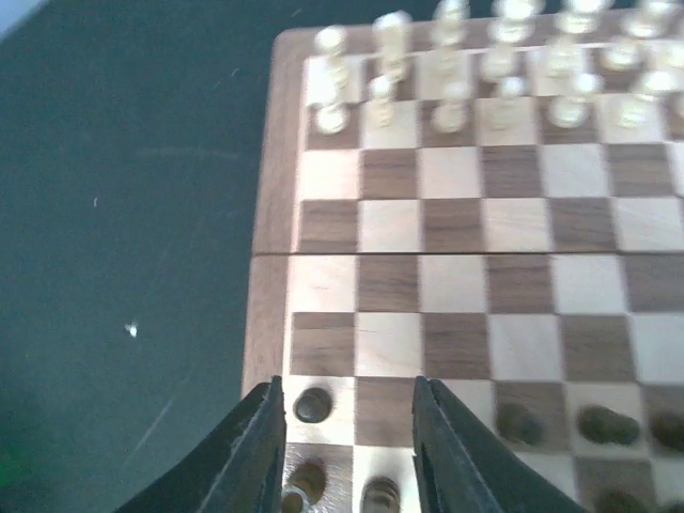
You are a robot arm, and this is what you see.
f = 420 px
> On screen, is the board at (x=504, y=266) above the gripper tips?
yes
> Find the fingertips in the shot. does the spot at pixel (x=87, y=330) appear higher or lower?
higher
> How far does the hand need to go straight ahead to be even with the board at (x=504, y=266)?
4.2 in
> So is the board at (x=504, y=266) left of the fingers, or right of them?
right
